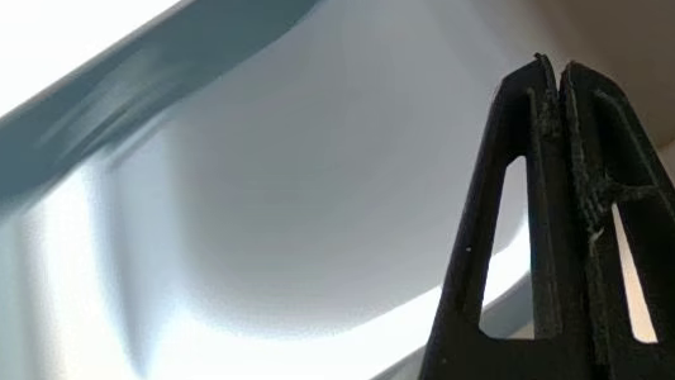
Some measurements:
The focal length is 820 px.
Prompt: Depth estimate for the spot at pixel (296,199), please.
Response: The depth is 637 millimetres.

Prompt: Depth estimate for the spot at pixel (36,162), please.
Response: The depth is 445 millimetres.

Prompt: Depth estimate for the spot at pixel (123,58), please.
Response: The depth is 409 millimetres.

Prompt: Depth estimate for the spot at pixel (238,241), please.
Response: The depth is 651 millimetres.

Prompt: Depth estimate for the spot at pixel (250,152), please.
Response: The depth is 681 millimetres.

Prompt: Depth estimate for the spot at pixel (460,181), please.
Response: The depth is 559 millimetres.

